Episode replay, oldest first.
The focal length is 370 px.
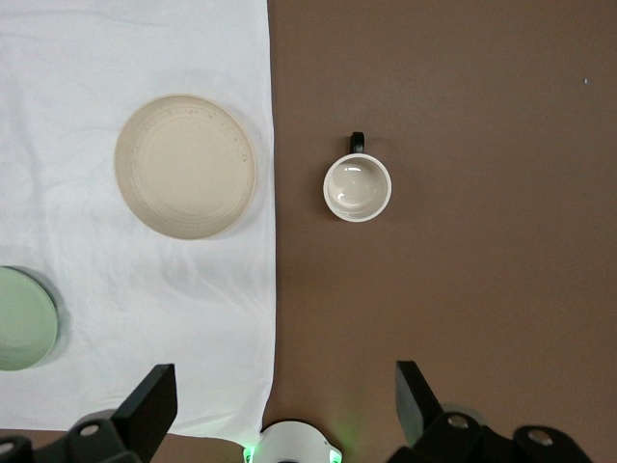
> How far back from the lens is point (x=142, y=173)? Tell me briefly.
It's roughly 23.6 in from the lens.
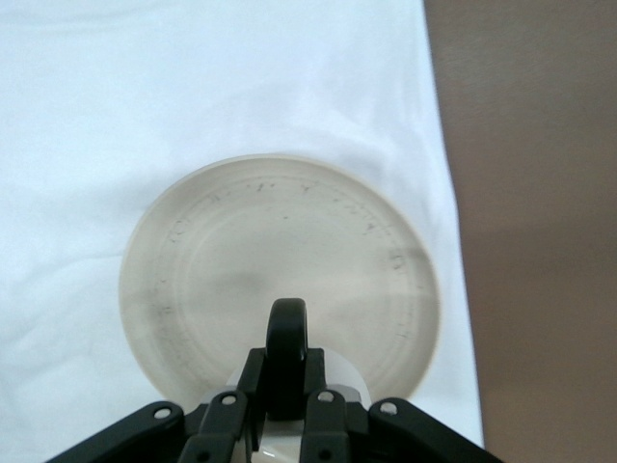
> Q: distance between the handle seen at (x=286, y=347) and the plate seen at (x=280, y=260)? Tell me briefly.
4.8 in or so.
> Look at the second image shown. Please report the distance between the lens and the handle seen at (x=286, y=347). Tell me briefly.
The camera is 6.0 in from the handle seen at (x=286, y=347).
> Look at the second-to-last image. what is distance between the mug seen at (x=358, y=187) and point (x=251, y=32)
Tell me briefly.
Just about 11.2 in.
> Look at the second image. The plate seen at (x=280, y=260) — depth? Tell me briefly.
10.7 in from the camera.
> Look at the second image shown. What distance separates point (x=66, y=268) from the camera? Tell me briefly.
Around 11.5 in.
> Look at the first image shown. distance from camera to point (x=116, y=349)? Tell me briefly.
That's 26.6 in.
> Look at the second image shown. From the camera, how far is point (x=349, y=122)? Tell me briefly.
Estimated at 9.7 in.
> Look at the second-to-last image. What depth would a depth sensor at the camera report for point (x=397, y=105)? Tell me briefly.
It's 22.6 in away.
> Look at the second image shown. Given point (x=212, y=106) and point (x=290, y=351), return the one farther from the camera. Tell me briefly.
The more distant is point (x=212, y=106).
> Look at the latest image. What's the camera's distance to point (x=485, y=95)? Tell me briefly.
Close to 9.4 in.
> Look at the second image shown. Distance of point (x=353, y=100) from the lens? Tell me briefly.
I'd estimate 9.5 in.
